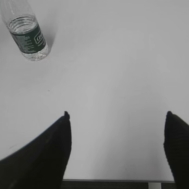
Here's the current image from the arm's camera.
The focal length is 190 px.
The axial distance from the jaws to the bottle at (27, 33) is 29.9 cm.
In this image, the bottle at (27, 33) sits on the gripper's left.
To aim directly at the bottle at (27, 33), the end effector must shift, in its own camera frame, up.
